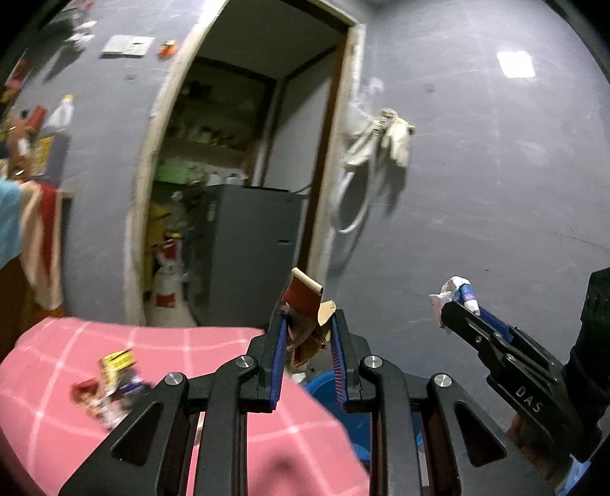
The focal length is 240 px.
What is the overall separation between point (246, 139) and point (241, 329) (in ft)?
6.223

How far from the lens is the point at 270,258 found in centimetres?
126.9

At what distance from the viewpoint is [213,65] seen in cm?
146.9

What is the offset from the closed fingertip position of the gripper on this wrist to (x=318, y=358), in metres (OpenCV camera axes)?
(0.060, 0.477, 0.973)

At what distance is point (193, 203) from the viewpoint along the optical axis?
4.720ft

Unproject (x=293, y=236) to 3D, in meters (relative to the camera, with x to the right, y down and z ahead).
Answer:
(-0.077, -0.118, 1.342)

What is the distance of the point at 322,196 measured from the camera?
95.5 cm

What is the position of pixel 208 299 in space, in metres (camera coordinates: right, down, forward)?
(-0.495, 0.214, 1.097)

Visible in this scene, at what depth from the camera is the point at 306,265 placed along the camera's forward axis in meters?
1.021

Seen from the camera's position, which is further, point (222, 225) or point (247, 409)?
point (222, 225)

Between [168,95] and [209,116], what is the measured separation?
140.3 cm

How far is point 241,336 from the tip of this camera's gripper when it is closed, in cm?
32.8

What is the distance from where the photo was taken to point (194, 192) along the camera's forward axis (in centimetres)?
142.9

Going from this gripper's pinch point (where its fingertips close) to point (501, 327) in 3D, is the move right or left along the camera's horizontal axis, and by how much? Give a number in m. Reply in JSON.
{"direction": "right", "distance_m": 0.155}

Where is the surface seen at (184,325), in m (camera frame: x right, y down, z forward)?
(-0.761, 0.426, 1.274)

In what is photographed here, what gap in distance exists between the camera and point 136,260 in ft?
1.901

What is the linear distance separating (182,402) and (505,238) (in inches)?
29.98

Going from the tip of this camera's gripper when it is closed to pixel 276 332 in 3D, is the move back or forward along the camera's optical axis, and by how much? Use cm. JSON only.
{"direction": "back", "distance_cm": 3.6}

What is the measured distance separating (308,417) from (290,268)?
1132mm

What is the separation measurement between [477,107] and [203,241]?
1.417m

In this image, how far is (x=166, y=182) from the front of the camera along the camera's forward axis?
4.803ft

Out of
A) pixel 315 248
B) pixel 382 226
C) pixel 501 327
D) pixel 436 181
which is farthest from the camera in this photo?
pixel 315 248

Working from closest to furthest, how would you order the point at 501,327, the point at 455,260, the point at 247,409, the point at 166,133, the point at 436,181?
1. the point at 247,409
2. the point at 501,327
3. the point at 455,260
4. the point at 436,181
5. the point at 166,133

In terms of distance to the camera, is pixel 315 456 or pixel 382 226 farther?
pixel 382 226

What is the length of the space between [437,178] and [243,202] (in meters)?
0.863

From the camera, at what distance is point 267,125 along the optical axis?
1838 mm

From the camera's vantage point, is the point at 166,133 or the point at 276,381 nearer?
the point at 276,381
